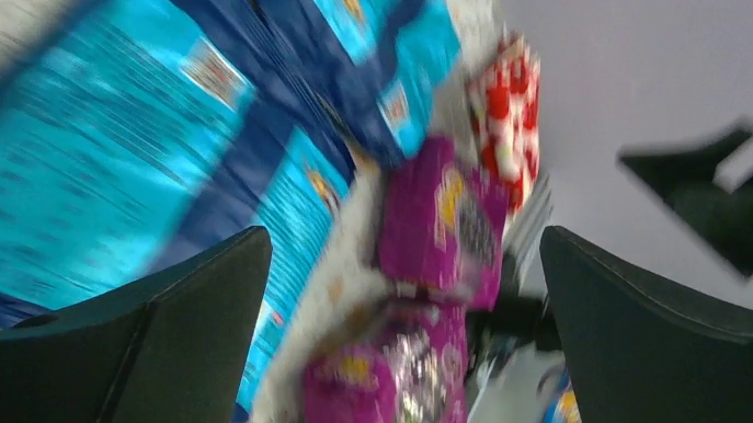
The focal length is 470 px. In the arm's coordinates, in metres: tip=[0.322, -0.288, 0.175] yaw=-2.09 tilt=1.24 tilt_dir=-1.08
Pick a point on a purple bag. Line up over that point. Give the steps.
Purple bag: at (440, 250)
Going straight down, the gripper lands at: (181, 218)
Offset right in the image ≈ 0.209 m
Offset up in the image ≈ -0.033 m
Image right, in the arm's axes = (cos(yaw), sin(yaw)) = (cos(-2.09), sin(-2.09)) = (-0.496, -0.868)
Image up, in the arm's axes = (-sin(yaw), cos(yaw)) = (0.868, -0.496)
Move = offset right * image right + offset up * image up = 0.209 * (-0.496, -0.868) + (-0.033) * (0.868, -0.496) = (-0.132, -0.165) m
Target = tip + move = (0.322, -0.288) + (-0.132, -0.165) = (0.190, -0.453) m
Length of the move = sqrt((-0.132)^2 + (-0.165)^2) = 0.211 m
Lined up before moving (within 0.02 m)? 0.211 >= 0.02, so no
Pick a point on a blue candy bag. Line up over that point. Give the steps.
Blue candy bag: at (349, 0)
Going straight down, the gripper lands at: (181, 218)
Offset right in the image ≈ 0.102 m
Offset up in the image ≈ 0.136 m
Image right, in the arm's axes = (cos(yaw), sin(yaw)) = (cos(-2.09), sin(-2.09)) = (-0.496, -0.868)
Image up, in the arm's axes = (-sin(yaw), cos(yaw)) = (0.868, -0.496)
Move = offset right * image right + offset up * image up = 0.102 * (-0.496, -0.868) + 0.136 * (0.868, -0.496) = (0.067, -0.156) m
Target = tip + move = (0.322, -0.288) + (0.067, -0.156) = (0.389, -0.444) m
Length of the move = sqrt(0.067^2 + (-0.156)^2) = 0.170 m
Lined up before moving (within 0.02 m)? 0.170 >= 0.02, so no
